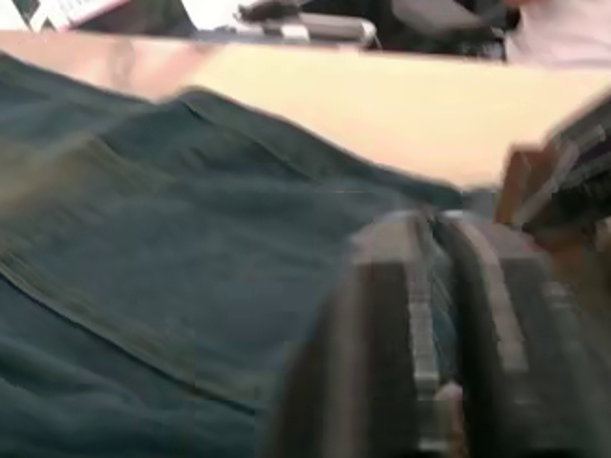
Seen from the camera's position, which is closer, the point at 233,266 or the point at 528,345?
the point at 528,345

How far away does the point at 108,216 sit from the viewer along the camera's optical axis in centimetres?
32.8

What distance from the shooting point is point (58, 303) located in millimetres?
268

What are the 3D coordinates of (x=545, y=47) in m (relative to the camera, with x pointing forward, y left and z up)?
(0.947, -0.321, 0.244)

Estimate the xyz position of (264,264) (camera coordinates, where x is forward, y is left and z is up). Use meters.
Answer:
(0.307, 0.016, -0.014)

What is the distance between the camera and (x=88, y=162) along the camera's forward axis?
36.5cm

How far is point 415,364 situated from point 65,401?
0.174 meters

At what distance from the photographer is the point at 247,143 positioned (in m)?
0.388

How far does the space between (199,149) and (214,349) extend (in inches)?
6.20

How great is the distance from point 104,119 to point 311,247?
182 millimetres

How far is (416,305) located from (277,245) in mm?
251

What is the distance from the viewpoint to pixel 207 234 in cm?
32.5

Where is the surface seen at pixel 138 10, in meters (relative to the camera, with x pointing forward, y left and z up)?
(1.106, 0.250, 0.329)

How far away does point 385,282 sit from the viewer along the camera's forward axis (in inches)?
2.92

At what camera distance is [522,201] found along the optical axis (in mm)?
220

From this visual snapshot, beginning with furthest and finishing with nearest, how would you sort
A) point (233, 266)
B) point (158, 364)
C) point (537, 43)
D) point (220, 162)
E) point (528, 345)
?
point (537, 43)
point (220, 162)
point (233, 266)
point (158, 364)
point (528, 345)

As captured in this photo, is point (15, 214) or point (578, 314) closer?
point (578, 314)

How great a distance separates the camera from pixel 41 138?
16.06 inches

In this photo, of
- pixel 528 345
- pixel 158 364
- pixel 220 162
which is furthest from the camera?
pixel 220 162

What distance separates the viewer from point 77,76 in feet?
1.743

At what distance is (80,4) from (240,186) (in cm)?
73.3

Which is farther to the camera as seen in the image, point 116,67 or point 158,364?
point 116,67

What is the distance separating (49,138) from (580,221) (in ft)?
0.967
